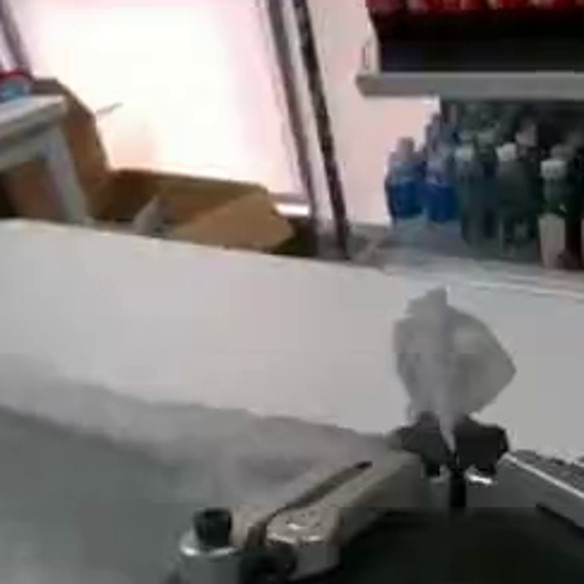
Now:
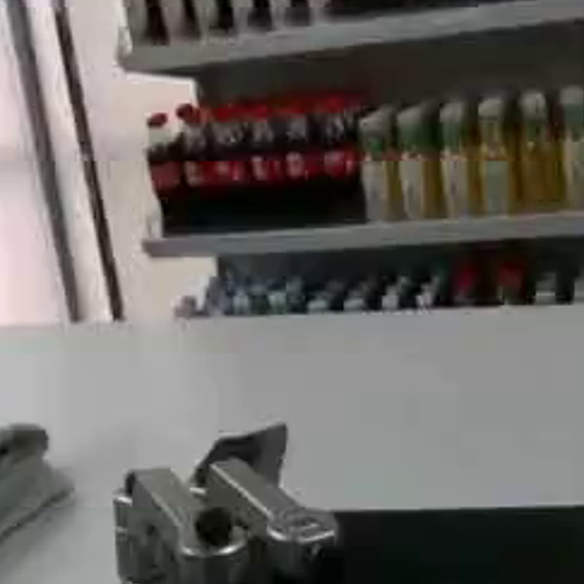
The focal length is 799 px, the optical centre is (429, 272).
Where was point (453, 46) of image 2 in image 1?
out of view
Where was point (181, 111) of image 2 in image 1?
out of view
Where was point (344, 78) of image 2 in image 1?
out of view
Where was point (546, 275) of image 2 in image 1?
out of view
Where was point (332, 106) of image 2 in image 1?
out of view
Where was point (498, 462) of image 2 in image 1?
out of view
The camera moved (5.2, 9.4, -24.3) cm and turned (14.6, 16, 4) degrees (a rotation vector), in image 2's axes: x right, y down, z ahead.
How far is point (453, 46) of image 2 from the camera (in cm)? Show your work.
Same point in image 1: out of view, so can't triangulate
Depth by eye ~ 165.8 cm
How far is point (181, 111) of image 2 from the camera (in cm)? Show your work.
Same point in image 1: out of view, so can't triangulate
Depth by eye ~ 160.2 cm
